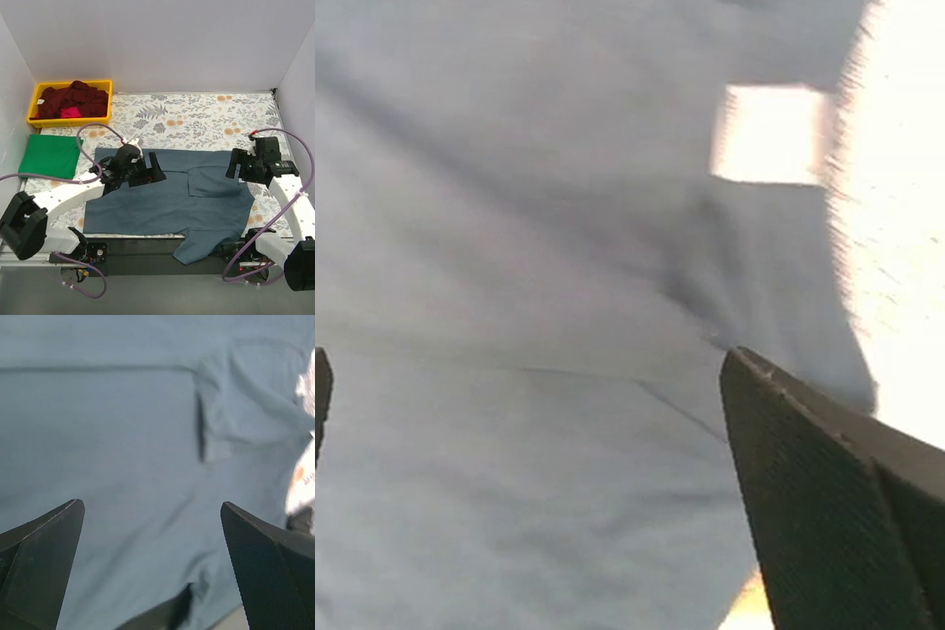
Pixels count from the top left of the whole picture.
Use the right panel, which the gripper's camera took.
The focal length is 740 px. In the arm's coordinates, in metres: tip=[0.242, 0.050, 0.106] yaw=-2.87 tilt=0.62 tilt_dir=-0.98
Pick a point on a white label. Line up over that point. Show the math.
White label: at (770, 132)
Going straight down, the gripper lands at: (594, 245)
Offset right in the picture: about 0.052 m
Offset up in the picture: about 0.036 m
Picture right, in the arm's axes = (cos(yaw), sin(yaw)) = (cos(-2.87), sin(-2.87)) = (-0.963, -0.268)
Picture up, in the arm's axes = (-sin(yaw), cos(yaw)) = (0.268, -0.963)
Move = offset right * picture right + offset up * picture up = 0.052 * (-0.963, -0.268) + 0.036 * (0.268, -0.963) = (-0.040, -0.049) m
Goal = tip + move = (0.242, 0.050) + (-0.040, -0.049) = (0.202, 0.001) m
Distance to move = sqrt((-0.040)^2 + (-0.049)^2) = 0.063 m
Lined up before the move (within 0.02 m)? 0.063 >= 0.02, so no
